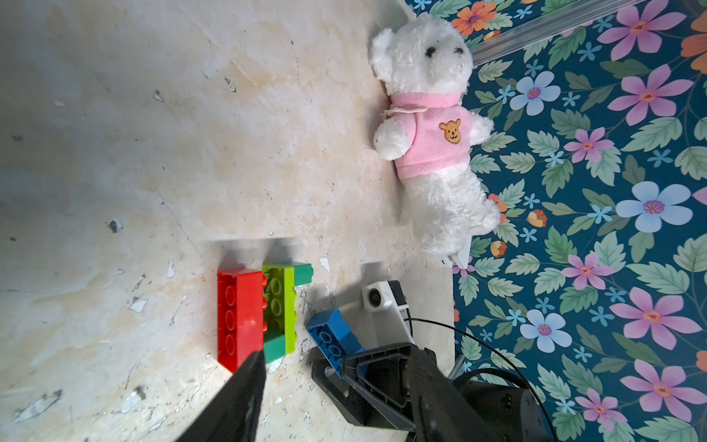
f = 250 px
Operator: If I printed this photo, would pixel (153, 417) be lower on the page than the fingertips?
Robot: yes
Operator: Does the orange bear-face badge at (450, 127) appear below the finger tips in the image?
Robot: no
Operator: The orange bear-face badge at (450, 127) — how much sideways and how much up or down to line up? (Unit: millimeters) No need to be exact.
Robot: 153 millimeters right and 43 millimeters up
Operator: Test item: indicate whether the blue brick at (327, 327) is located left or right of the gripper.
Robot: left
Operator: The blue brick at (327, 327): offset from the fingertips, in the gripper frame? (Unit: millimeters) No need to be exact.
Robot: 13 millimeters left, 107 millimeters down and 110 millimeters forward
